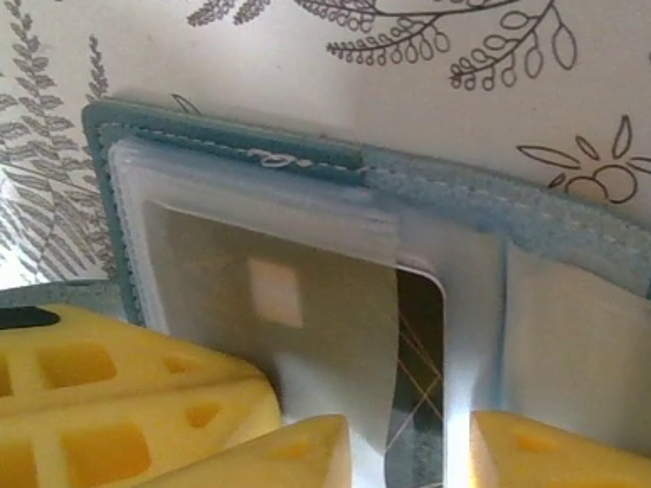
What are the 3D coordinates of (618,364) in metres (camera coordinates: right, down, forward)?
(0.034, 0.014, 0.073)

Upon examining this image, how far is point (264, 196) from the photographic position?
0.095 m

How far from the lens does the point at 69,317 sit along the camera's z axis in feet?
0.374

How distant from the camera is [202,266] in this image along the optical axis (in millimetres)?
108

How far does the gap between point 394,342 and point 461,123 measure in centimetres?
3.1

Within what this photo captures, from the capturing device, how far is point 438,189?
83mm

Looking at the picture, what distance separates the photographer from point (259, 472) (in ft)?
0.251

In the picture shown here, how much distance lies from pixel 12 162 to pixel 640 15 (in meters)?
0.134

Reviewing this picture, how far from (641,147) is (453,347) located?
1.37 inches

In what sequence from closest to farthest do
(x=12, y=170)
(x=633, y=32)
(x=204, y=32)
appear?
(x=633, y=32) < (x=204, y=32) < (x=12, y=170)

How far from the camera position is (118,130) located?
119mm

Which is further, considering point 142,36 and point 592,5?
point 142,36

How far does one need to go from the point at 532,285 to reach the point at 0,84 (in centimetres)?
11.6

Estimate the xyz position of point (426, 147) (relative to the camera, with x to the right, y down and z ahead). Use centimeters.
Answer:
(1.4, -1.3, 8.6)

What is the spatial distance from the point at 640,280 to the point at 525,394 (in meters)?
0.023

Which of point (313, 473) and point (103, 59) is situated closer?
point (313, 473)

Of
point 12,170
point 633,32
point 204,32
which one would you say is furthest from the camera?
point 12,170

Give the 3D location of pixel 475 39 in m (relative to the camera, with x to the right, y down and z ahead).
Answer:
(0.018, -0.024, 0.075)

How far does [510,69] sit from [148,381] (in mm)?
70

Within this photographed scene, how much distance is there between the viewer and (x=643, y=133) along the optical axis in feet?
0.226

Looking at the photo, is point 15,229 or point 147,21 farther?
point 15,229

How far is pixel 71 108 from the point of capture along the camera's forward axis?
0.422 feet

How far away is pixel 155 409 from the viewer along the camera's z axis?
9.9cm
